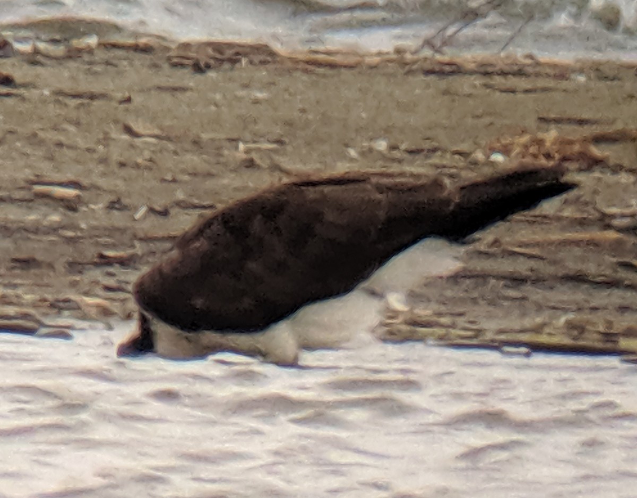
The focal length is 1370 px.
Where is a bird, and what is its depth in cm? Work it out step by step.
Location: (311, 256)
Endpoints: (117, 352), (563, 168)
Size in pixels = sqrt((563 - 117)^2 + (352 - 168)^2) = 482 px
True size ≈ 54.0 cm
Depth = focal length * true size / size in pixels = 1370 * 54.0 / 482 = 153.5 cm
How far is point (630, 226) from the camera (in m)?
1.571
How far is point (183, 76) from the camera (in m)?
1.519
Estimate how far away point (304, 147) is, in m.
1.532
